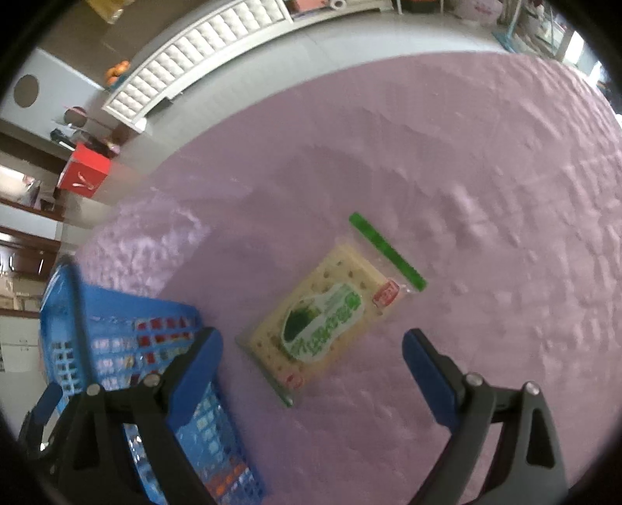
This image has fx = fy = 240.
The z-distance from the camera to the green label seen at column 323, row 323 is 14.8 centimeters.
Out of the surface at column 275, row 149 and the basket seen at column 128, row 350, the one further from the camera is the surface at column 275, row 149.
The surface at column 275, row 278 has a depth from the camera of 17.4 centimeters.
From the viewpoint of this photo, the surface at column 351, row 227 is 16.2 centimeters away.
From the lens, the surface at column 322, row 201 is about 17.1 centimeters away.
